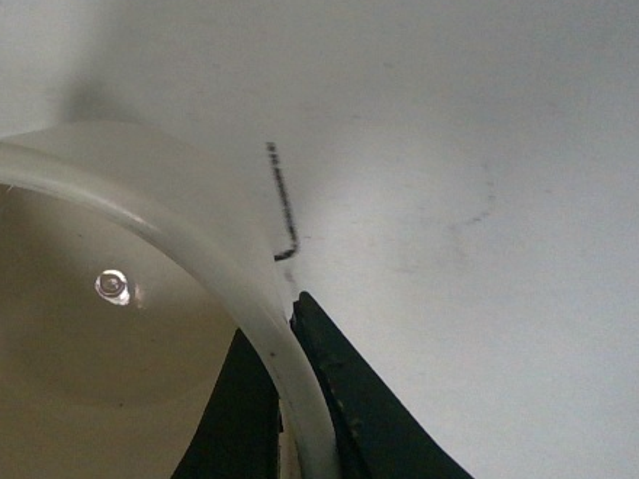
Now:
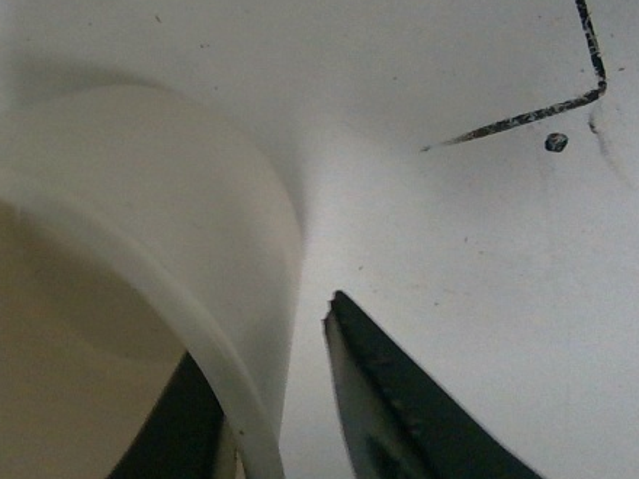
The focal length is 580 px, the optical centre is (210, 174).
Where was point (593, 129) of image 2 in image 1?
[289, 279]
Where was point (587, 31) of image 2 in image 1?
[285, 207]
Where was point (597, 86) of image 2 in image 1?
[292, 247]
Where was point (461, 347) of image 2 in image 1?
hidden
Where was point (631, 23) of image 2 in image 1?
[313, 205]
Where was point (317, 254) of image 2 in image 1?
hidden
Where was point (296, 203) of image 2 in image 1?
hidden
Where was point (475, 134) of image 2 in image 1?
hidden
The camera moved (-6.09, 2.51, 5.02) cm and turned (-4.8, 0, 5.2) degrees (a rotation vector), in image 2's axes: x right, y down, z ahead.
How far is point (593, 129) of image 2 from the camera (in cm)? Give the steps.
Same point in image 1: (289, 279)
Lens distortion: small
Without the rotation = (289, 279) rotated by (4.8, 0, -5.2) degrees = (295, 222)
Parallax in x = 295 − 593 = -298 px
Pixels from centre = 295 − 210 = 85 px
Depth = (focal length × move right − pixels from centre × move ahead) ÷ parallax = (580 × (-6.09) − 85 × 5.02) ÷ (-298) = (-3532.2 − 426.7) ÷ (-298) = -3958.9 ÷ (-298) = 13.3 cm
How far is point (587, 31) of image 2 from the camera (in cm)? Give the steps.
Same point in image 1: (285, 207)
Lens distortion: small
Without the rotation = (285, 207) rotated by (4.8, 0, -5.2) degrees = (285, 152)
Parallax in x = 285 − 587 = -302 px
Pixels from centre = 285 − 210 = 75 px
Depth = (focal length × move right − pixels from centre × move ahead) ÷ parallax = (580 × (-6.09) − 75 × 5.02) ÷ (-302) = (-3532.2 − 376.5) ÷ (-302) = -3908.7 ÷ (-302) = 12.9 cm
